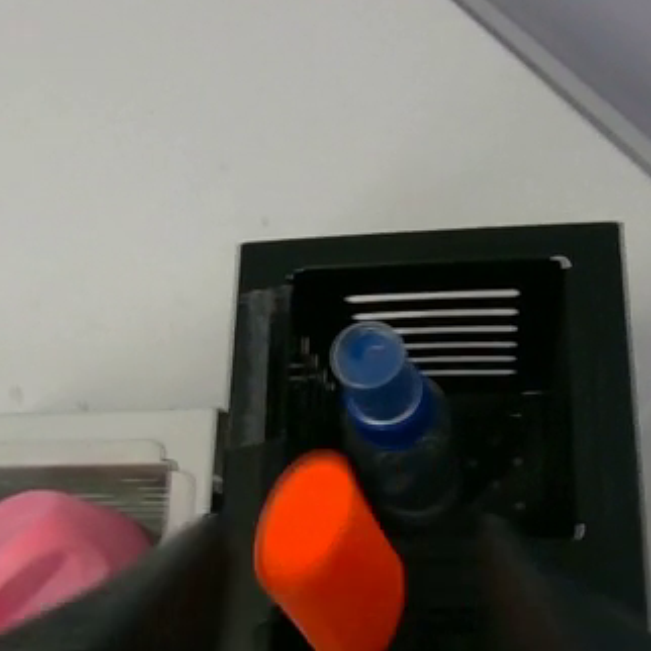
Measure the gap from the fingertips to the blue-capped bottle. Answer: The blue-capped bottle is 0.048 meters away.
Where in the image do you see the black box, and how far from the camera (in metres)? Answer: column 425, row 239, 0.221 meters
